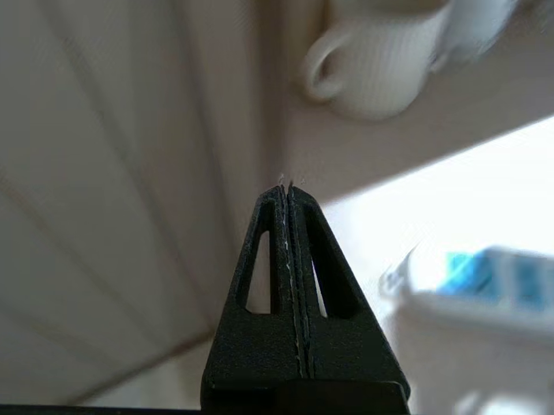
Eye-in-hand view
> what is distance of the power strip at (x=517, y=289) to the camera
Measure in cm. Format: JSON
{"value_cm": 24.3}
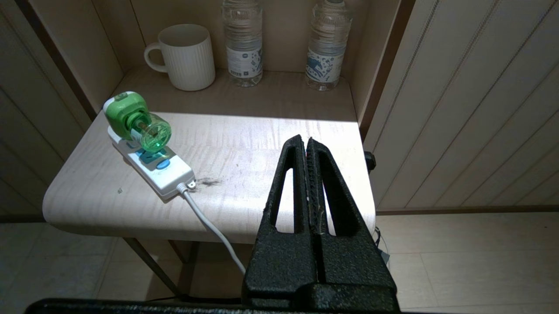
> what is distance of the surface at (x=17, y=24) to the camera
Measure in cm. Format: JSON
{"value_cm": 54.3}
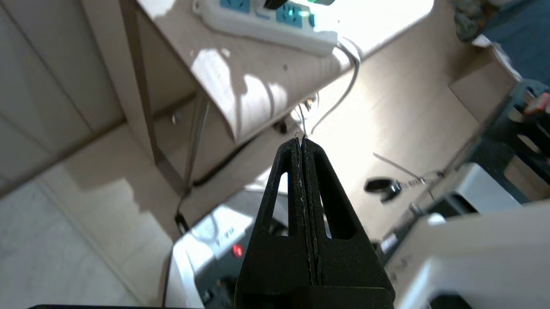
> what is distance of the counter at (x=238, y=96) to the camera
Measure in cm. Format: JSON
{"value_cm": 35.2}
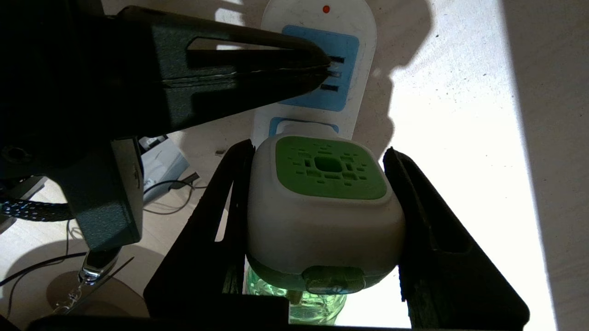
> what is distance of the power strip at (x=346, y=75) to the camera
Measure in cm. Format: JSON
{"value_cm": 16.6}
